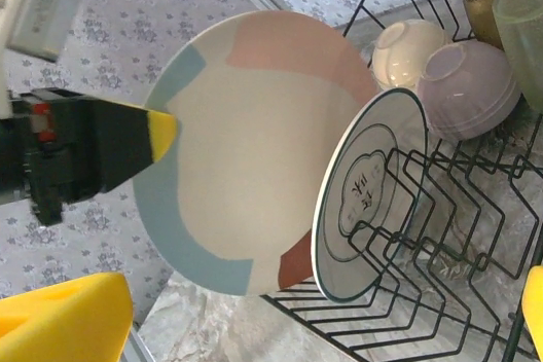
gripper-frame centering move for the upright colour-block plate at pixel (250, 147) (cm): 6.1 left; 7.9 down
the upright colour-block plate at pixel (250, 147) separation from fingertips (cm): 25.2
